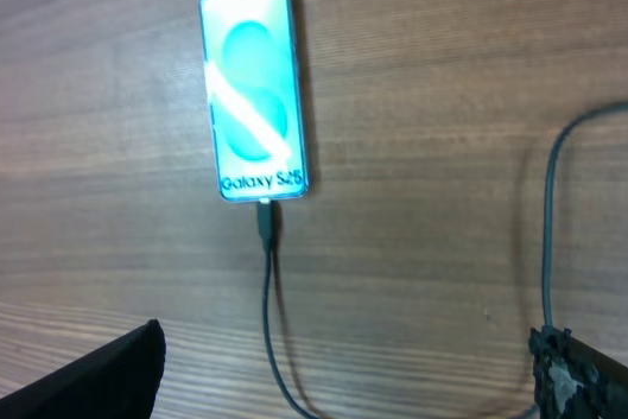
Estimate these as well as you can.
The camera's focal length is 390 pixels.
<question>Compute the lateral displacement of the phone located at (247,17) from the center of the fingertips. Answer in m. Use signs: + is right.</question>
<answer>-0.070</answer>
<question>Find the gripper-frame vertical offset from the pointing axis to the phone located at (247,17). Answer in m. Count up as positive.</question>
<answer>0.079</answer>
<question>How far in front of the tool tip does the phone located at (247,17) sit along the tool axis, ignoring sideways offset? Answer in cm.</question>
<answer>21.3</answer>
